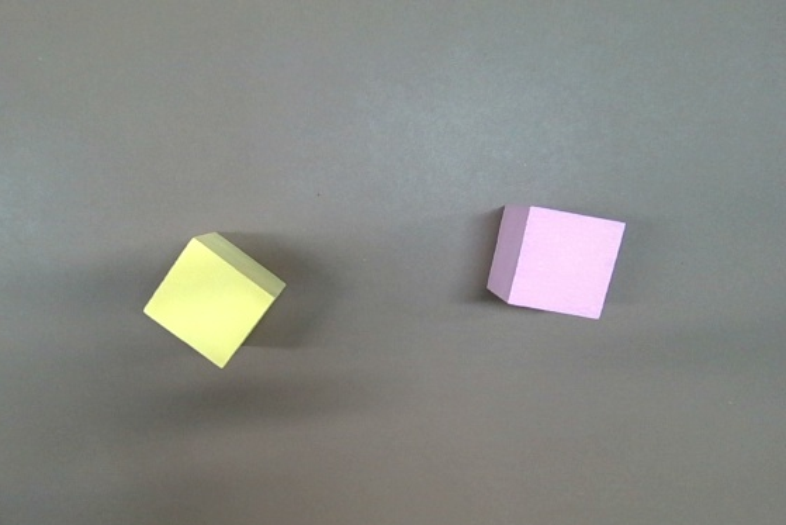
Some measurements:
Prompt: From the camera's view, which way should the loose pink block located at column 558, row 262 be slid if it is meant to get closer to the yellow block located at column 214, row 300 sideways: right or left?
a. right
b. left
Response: b. left

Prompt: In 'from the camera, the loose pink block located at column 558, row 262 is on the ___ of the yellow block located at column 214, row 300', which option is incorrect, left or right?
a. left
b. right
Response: a. left

